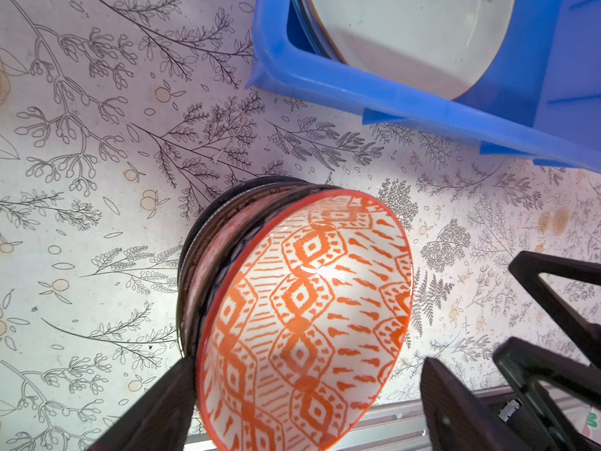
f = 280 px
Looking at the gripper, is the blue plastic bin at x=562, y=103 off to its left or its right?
right
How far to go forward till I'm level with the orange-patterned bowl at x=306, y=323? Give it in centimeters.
~6.5 cm
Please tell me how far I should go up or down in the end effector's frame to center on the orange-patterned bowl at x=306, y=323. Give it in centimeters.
down by 4.7 cm
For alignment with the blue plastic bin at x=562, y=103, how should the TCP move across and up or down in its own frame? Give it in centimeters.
right by 28.4 cm, up by 5.2 cm
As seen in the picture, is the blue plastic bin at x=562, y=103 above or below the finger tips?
above
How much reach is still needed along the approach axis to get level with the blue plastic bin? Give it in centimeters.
~26.5 cm
